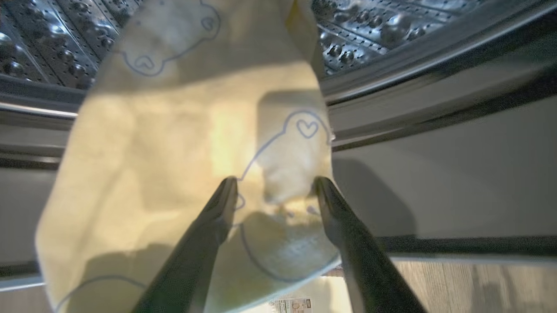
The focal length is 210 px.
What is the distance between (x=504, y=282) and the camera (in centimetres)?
39.9

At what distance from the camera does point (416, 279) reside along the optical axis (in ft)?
1.338
